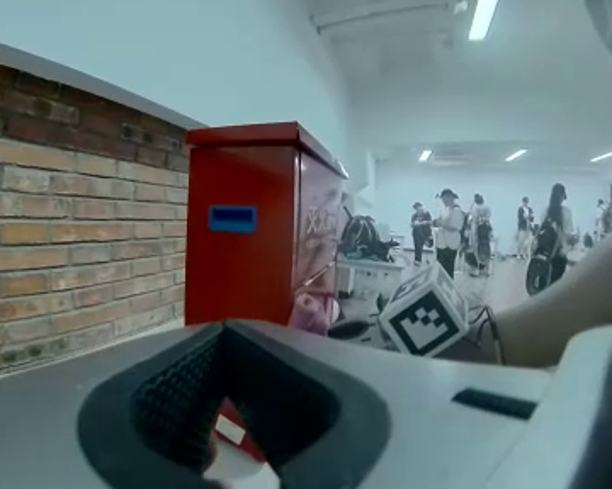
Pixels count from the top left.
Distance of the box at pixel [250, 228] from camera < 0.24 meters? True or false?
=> false
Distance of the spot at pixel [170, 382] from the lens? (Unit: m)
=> ~0.07 meters
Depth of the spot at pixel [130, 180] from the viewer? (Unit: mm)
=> ~589 millimeters
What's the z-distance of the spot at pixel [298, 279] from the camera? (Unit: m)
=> ~0.36 meters
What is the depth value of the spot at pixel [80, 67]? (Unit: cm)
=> ~29 centimeters
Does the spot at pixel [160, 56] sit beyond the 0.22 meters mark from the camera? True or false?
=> true
